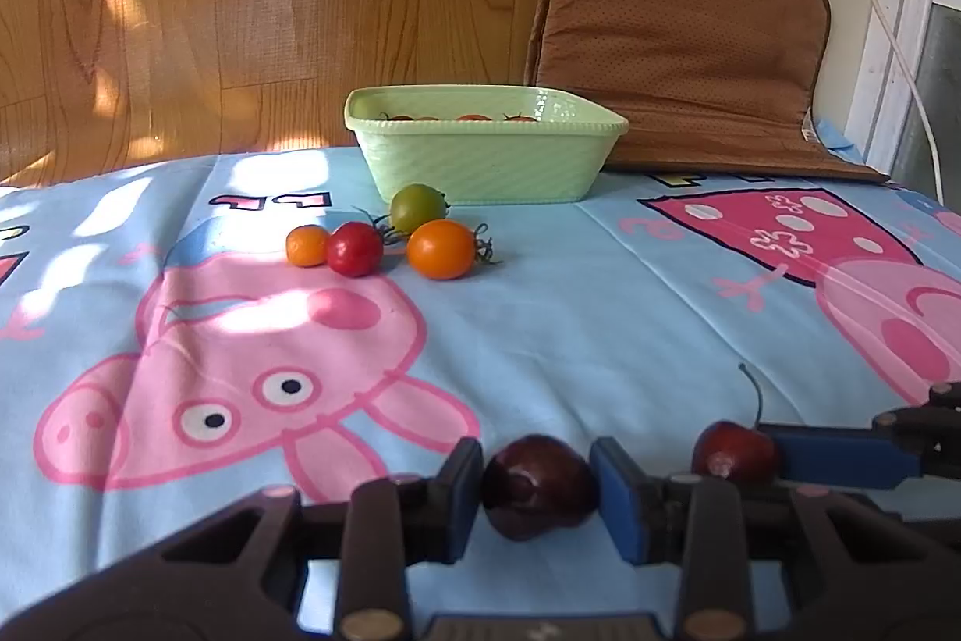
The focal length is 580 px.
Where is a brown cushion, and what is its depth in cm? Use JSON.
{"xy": [695, 36], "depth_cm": 53.5}
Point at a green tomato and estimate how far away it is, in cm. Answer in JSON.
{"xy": [418, 204], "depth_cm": 28.1}
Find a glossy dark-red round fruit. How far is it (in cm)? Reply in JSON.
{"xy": [539, 487], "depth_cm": 13.6}
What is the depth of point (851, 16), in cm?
61.3
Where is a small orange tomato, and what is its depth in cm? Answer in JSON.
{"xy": [440, 247], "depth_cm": 25.0}
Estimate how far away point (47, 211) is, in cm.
29.6
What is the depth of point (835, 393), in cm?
21.6
